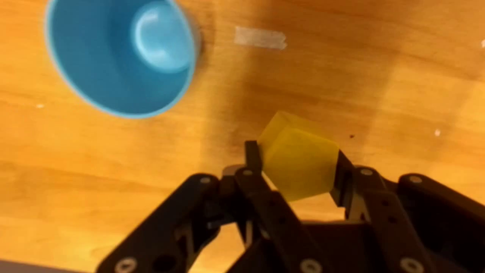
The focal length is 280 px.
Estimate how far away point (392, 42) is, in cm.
22.3
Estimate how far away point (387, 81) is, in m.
0.234
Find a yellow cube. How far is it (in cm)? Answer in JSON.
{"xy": [303, 163], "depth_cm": 14.2}
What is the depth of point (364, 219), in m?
0.096
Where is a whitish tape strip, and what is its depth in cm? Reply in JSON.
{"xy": [260, 38], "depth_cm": 22.7}
